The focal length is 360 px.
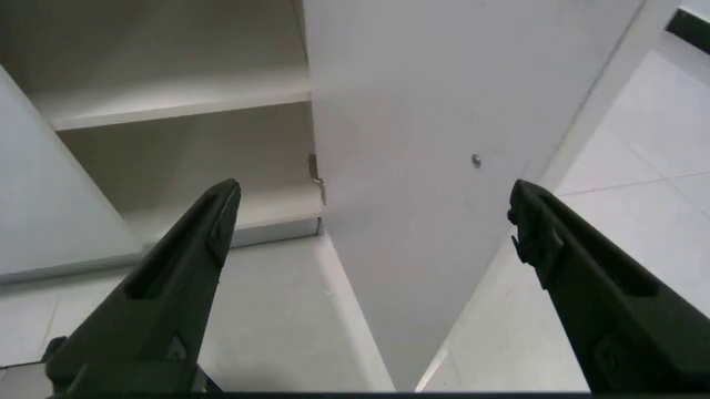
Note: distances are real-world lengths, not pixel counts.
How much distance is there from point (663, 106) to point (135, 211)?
1.469m

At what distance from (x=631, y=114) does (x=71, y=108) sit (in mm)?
1363

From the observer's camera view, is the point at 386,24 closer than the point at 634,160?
Yes

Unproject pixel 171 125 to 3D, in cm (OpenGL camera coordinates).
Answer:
(-42.4, 17.8, -84.9)

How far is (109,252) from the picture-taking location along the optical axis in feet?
2.324

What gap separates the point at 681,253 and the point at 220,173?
1030 mm

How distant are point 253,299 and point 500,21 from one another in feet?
2.254

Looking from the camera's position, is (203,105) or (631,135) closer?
(203,105)

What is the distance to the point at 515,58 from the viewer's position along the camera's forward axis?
0.519 feet

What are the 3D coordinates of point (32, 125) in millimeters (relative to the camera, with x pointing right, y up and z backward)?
(-423, 100, -476)

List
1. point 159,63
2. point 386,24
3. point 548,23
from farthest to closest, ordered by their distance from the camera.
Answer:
point 159,63, point 386,24, point 548,23

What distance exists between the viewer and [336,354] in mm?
663

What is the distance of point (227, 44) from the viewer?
0.620 meters

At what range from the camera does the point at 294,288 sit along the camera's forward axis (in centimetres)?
74.1

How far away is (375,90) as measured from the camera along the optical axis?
1.054ft

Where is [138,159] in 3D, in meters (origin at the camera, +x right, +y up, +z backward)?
(-0.475, 0.094, -0.802)

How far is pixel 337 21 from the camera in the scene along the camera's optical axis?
1.200 feet

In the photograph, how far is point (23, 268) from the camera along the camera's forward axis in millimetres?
694

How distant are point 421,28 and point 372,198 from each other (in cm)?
22.1

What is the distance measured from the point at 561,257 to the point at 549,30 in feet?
0.316

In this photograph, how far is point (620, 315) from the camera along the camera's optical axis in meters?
0.070

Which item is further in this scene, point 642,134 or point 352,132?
point 642,134

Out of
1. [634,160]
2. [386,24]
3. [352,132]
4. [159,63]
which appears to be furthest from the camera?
[634,160]
